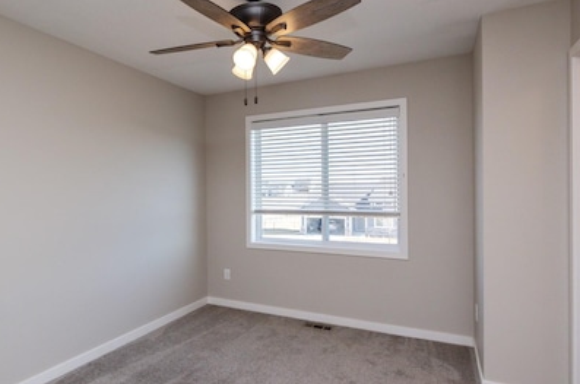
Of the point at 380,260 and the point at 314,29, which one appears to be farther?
the point at 380,260

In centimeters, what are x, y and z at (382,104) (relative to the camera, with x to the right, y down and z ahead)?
(82, -79, 409)

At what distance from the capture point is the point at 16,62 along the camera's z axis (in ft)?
8.43

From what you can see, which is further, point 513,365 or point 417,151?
point 417,151

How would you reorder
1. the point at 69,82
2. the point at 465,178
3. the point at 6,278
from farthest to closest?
the point at 465,178 > the point at 69,82 > the point at 6,278

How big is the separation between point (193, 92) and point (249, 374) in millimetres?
3105

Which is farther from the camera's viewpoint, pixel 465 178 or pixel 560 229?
pixel 465 178

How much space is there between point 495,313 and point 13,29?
3.68 m

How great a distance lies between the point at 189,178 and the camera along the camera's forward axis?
4436 millimetres

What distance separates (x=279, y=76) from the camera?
422cm

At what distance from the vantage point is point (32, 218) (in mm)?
2597

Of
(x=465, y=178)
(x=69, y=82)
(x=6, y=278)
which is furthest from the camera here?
(x=465, y=178)

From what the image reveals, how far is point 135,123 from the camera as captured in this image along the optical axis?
3649 mm

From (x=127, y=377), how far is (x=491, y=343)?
2.53m

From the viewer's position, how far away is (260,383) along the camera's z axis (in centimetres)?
277

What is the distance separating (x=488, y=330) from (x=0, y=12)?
148 inches

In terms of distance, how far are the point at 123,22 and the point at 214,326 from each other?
278 centimetres

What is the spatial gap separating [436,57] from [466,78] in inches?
12.3

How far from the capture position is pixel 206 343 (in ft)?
11.3

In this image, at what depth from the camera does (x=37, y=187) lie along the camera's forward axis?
264cm

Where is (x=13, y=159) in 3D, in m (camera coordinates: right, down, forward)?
(-1.83, -0.22, 2.49)

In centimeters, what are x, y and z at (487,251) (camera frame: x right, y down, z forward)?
(127, 41, 288)

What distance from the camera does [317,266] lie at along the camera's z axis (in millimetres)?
4282
